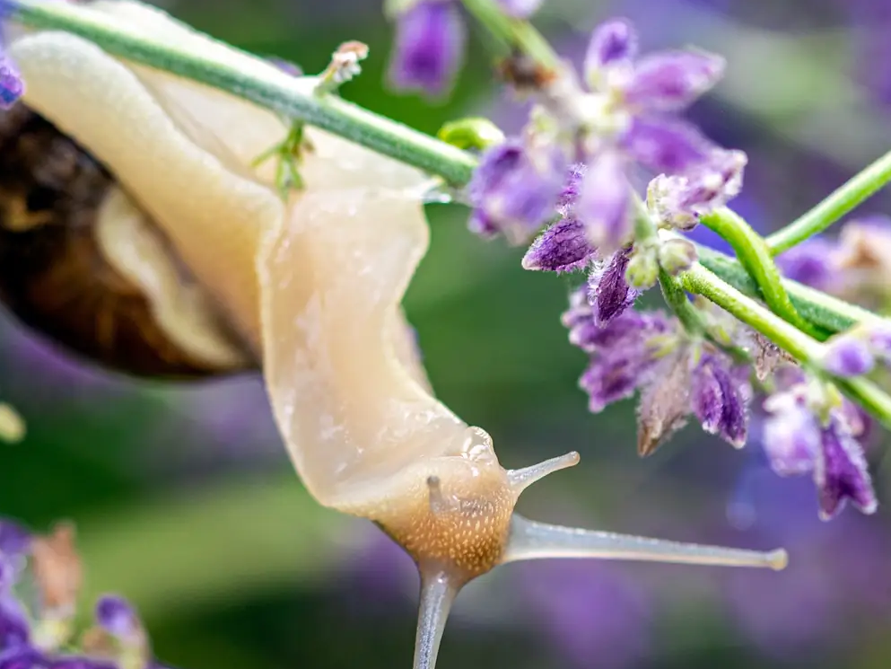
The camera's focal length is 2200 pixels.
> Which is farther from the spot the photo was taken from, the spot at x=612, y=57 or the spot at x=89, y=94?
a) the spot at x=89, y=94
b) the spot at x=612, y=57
a
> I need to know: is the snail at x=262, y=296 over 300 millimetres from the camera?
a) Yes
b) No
b
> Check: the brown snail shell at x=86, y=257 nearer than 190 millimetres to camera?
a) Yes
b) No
a
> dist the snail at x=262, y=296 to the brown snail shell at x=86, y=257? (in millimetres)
12 millimetres
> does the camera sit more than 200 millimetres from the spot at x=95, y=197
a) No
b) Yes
a
